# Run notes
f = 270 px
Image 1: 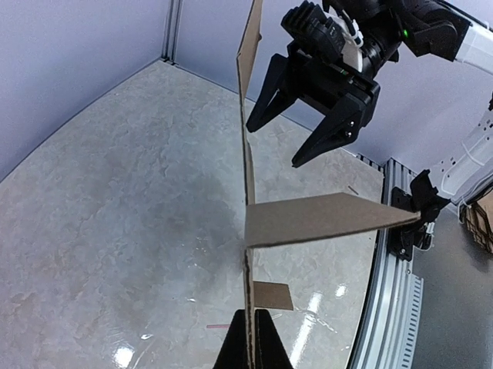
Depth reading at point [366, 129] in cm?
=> 69.0cm.
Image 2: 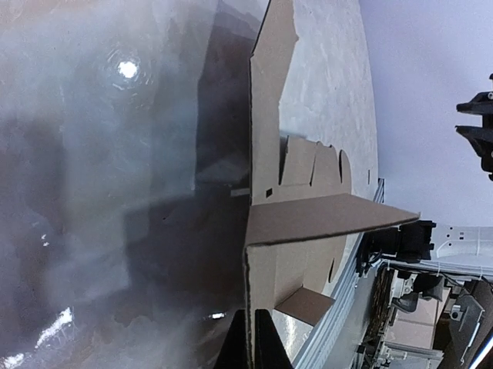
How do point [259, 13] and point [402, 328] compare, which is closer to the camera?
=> The nearer one is point [259, 13].
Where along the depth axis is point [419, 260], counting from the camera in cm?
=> The depth is 46.2cm.
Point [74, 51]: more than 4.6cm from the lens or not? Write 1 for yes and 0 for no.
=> 1
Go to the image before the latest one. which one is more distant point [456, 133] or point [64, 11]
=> Point [456, 133] is the farther one.
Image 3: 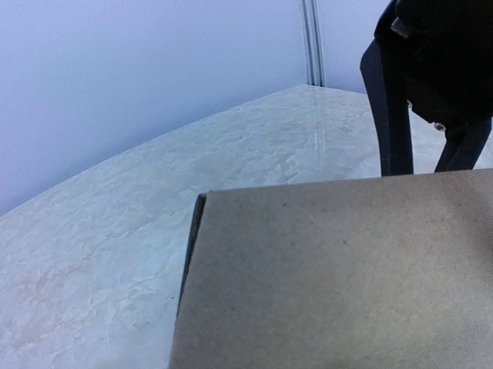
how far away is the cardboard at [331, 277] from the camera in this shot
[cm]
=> 4.7cm or so.
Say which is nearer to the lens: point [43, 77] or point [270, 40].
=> Point [43, 77] is nearer the lens.
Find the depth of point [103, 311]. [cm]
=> Somewhere near 15.6cm.
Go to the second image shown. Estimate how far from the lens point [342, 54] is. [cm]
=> Its depth is about 35.1cm.
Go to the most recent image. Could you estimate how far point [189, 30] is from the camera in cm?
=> 41.0cm, roughly.
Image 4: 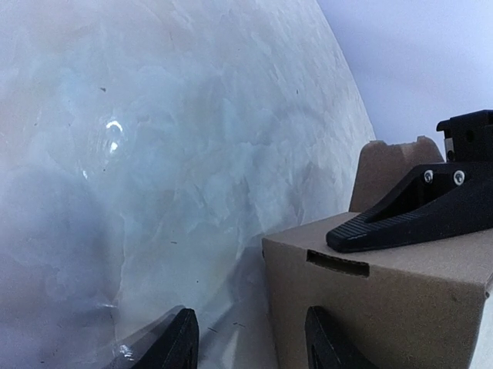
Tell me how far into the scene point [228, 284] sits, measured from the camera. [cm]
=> About 11.8cm.
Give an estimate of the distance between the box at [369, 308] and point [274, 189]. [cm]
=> I'd say 10.1cm.
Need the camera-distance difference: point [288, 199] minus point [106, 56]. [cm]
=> by 8.5cm
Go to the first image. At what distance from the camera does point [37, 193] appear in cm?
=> Its depth is about 39.2cm.
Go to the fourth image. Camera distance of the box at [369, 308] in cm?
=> I'd say 7.0cm.
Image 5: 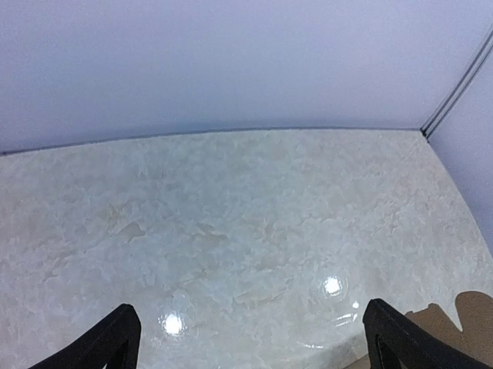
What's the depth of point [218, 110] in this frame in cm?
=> The depth is 50.7cm.
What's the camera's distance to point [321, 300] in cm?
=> I'd say 36.8cm.
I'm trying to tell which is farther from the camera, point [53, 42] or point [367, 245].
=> Farther: point [367, 245]
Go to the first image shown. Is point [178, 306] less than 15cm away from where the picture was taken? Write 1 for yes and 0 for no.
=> 0
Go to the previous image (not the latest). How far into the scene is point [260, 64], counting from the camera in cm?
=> Roughly 18.0cm.
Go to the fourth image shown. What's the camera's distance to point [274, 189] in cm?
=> That's 16.3cm.
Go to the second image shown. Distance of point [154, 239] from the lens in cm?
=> Estimated at 12.5cm.
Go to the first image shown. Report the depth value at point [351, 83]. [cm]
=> The depth is 21.5cm.
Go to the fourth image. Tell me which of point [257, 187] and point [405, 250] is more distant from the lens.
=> Point [257, 187], by depth.
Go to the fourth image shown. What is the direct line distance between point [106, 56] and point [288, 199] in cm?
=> Approximately 13.2cm.
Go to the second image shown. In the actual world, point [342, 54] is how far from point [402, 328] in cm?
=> It's about 396.2cm.
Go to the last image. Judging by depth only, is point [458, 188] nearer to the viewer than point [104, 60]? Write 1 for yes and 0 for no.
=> 0
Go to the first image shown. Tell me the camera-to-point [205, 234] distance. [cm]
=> 44.3cm from the camera.
